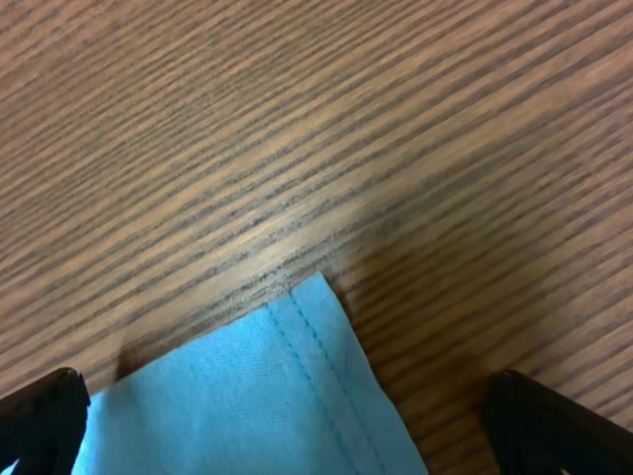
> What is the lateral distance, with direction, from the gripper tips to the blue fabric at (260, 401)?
0.6 centimeters left.
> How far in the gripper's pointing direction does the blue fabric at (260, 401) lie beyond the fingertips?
0.7 centimeters.
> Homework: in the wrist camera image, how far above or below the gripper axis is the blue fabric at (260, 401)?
1.0 centimeters down.
